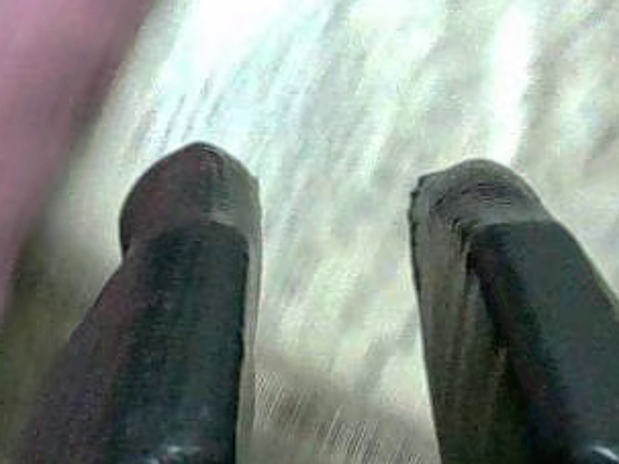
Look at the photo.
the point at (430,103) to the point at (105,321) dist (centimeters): 19.1
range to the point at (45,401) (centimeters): 6.5
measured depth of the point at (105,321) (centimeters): 6.8
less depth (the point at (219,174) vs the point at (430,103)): point at (219,174)
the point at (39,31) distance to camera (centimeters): 18.3
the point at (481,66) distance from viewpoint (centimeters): 26.5
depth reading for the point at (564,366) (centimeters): 6.4
